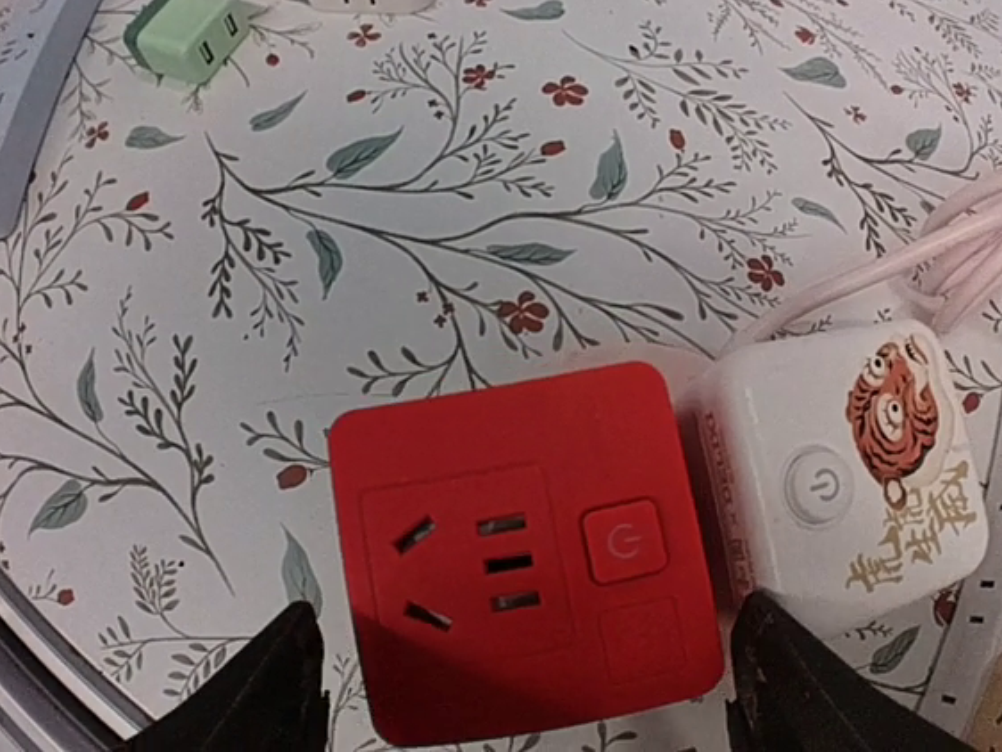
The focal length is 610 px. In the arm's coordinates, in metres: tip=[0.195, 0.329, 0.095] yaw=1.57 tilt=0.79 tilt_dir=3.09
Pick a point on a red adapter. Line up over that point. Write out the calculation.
Red adapter: at (530, 583)
Spot straight below the gripper: (526, 634)
Offset right in the picture ≈ -0.001 m
Offset up in the picture ≈ 0.010 m
Picture right, in the arm's axes = (cos(yaw), sin(yaw)) = (cos(1.57), sin(1.57)) = (0.001, 1.000)
Picture up, in the arm's axes = (-sin(yaw), cos(yaw)) = (-1.000, 0.001)
Move = offset right × picture right + offset up × picture up = -0.001 × (0.001, 1.000) + 0.010 × (-1.000, 0.001) = (-0.010, -0.001) m
New position = tip + move = (0.195, 0.329) + (-0.010, -0.001) = (0.185, 0.328) m
Distance to move = √((-0.010)² + (-0.001)²) = 0.010 m
Already lined up (within 0.02 m)? 0.010 < 0.02, so yes
